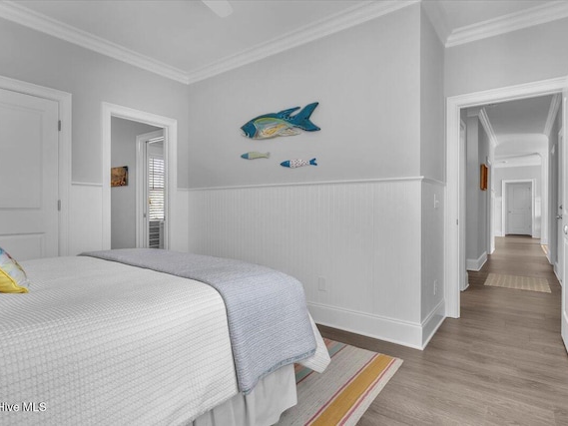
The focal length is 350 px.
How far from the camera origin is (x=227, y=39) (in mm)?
3331

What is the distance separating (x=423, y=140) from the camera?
2.68 m

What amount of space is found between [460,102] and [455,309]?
1.90m

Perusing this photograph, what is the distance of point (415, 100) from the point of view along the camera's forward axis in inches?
103

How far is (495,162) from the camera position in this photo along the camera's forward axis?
11533 mm

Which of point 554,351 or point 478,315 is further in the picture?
point 478,315

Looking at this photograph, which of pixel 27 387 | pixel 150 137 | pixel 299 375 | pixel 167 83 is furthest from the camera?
pixel 150 137

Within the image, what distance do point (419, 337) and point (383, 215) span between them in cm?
94

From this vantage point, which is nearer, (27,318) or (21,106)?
(27,318)

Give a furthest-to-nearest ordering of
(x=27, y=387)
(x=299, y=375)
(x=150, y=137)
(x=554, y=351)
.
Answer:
1. (x=150, y=137)
2. (x=554, y=351)
3. (x=299, y=375)
4. (x=27, y=387)

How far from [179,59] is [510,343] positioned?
13.3 ft

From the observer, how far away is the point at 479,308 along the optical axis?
3.56 meters

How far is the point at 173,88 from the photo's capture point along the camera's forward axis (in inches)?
159

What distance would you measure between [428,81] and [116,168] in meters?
4.50

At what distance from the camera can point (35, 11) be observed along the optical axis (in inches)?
109

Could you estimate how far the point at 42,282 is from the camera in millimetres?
1468

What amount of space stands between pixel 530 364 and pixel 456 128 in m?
1.99

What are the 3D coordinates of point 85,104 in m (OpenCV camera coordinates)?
(-1.87, -1.02, 3.21)

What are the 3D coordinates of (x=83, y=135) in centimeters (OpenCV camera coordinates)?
(-188, -73, 320)

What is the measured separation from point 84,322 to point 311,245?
2.28 m

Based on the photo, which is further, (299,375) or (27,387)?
(299,375)

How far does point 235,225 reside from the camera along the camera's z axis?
12.1ft

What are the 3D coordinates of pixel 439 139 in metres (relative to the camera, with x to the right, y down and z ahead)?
(1.40, -0.67, 3.17)
